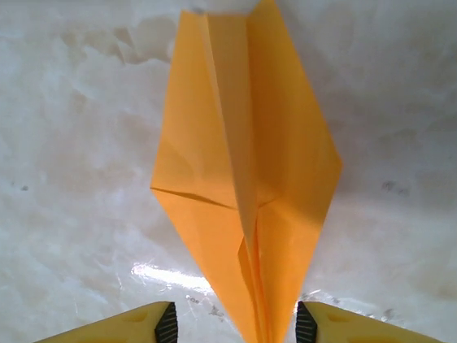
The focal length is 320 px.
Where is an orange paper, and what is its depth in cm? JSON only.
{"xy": [248, 166], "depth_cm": 15.6}
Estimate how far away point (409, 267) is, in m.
0.172
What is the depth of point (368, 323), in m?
0.074
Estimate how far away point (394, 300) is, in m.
0.176
